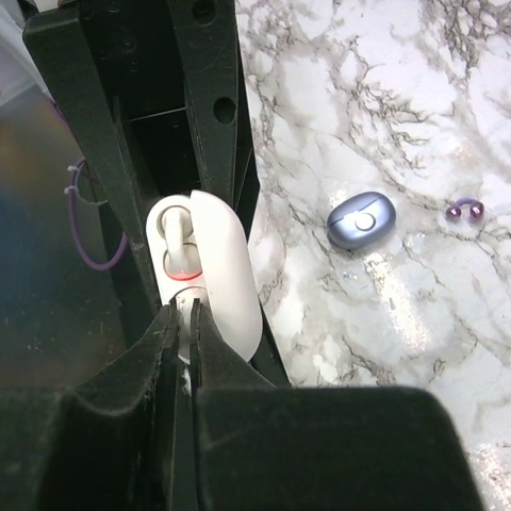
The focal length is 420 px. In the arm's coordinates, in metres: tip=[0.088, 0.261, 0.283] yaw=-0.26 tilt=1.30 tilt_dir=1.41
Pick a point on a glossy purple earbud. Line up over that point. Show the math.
Glossy purple earbud: pixel (476, 208)
Where the gripper would land: (302, 388)
Offset right in the image ≈ 0.171 m
Offset up in the image ≈ 0.142 m
Image right, in the arm's axes = (cos(yaw), sin(yaw)) = (cos(-0.26), sin(-0.26)) = (0.966, -0.257)
Image up, in the arm's axes = (-sin(yaw), cos(yaw)) = (0.257, 0.966)
Move = offset right × image right + offset up × image up = 0.171 × (0.966, -0.257) + 0.142 × (0.257, 0.966) = (0.202, 0.093) m
New position = tip + move = (0.088, 0.261) + (0.202, 0.093) = (0.290, 0.354) m
Distance to move = √(0.202² + 0.093²) = 0.222 m
Already lined up (within 0.02 m)? 0.222 ≥ 0.02, so no
